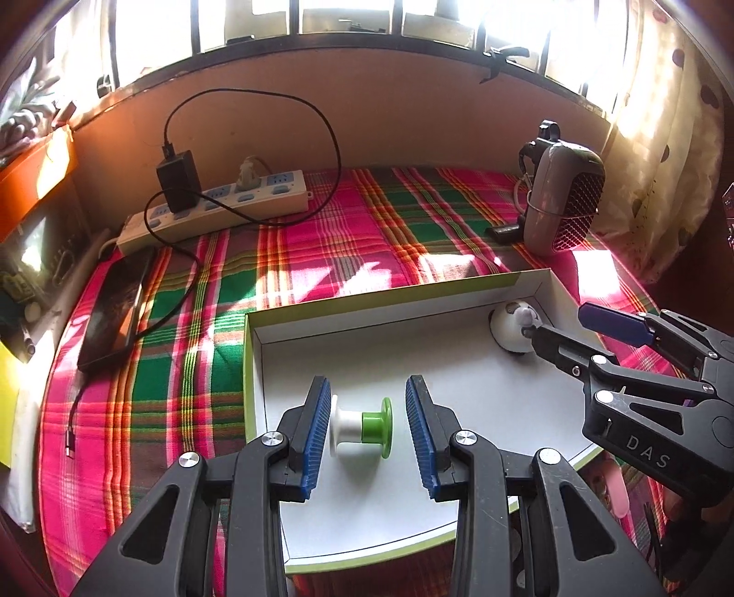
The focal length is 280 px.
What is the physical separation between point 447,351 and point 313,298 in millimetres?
109

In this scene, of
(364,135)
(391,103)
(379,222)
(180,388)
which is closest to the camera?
(180,388)

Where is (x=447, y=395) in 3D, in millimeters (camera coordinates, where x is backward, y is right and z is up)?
(-171, 52, -53)

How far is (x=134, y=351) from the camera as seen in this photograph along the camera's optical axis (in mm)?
177

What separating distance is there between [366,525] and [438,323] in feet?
0.479

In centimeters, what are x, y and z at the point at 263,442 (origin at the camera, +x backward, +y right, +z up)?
(-7.4, -3.1, -3.9)

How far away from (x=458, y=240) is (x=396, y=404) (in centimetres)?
19.3

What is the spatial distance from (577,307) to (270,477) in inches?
8.97

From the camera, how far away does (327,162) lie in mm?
382

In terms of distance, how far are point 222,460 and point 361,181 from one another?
1.220ft

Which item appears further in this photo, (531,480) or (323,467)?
(323,467)

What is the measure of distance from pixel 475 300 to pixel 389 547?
0.182 meters

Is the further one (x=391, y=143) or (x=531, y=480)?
(x=391, y=143)

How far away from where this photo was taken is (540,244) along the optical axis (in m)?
0.254

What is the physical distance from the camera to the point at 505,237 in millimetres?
286

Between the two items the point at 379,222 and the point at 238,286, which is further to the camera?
the point at 379,222

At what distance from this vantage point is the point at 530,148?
24.4cm

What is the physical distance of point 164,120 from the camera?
0.820ft

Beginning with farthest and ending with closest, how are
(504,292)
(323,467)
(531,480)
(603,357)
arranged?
(504,292) → (323,467) → (603,357) → (531,480)

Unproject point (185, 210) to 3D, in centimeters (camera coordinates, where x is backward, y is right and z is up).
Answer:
(-27.2, -21.8, 12.1)

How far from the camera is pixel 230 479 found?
6.3 cm

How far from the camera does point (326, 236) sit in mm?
268

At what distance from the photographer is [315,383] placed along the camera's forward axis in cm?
10.6
